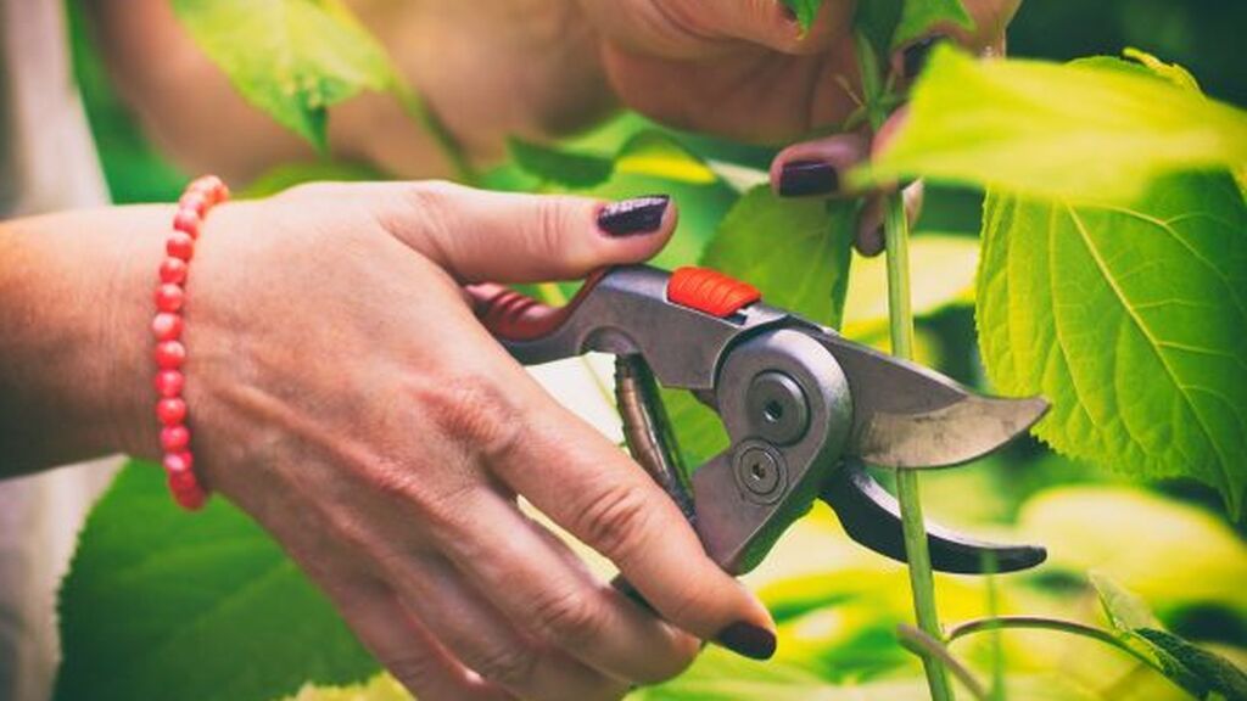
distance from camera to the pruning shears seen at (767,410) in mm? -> 450 mm
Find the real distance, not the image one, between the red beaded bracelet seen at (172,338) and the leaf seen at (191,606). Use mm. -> 100 mm
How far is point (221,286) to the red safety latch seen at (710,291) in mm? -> 113 mm
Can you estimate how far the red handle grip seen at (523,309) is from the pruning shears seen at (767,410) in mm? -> 86 mm
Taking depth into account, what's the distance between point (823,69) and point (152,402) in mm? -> 182 mm
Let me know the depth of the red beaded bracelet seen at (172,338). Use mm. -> 498 mm
